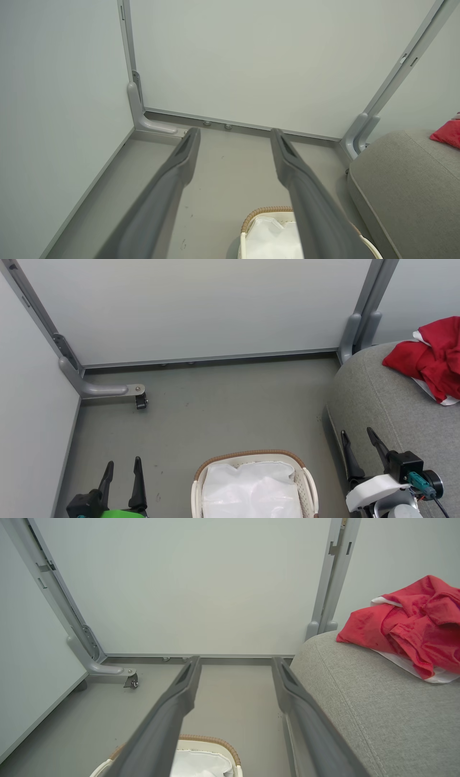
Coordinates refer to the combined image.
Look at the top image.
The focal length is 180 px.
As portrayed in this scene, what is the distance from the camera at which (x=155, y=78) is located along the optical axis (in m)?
0.63

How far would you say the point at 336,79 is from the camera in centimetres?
64.1

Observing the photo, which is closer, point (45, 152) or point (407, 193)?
point (45, 152)

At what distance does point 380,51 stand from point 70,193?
98.7cm

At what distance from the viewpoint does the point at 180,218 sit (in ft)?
1.61

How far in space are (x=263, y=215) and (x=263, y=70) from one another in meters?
0.47

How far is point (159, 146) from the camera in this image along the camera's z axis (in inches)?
26.51

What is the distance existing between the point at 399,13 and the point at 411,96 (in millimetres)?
331

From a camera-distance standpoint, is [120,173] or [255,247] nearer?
[255,247]

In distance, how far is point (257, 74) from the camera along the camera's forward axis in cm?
63.2

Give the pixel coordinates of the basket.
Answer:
(266, 210)

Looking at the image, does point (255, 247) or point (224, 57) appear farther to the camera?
point (224, 57)

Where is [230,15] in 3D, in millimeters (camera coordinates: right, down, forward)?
(0, -361, 517)

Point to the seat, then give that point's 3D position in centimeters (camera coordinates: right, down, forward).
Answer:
(406,180), at (45.6, 11.2, 43.4)

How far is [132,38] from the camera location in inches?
21.63

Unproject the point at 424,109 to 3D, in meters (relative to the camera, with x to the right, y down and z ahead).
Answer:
(0.814, -0.115, 0.694)

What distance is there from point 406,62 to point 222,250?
86.4 cm

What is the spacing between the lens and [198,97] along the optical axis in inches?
27.10

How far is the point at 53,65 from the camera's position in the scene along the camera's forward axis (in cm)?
28.3
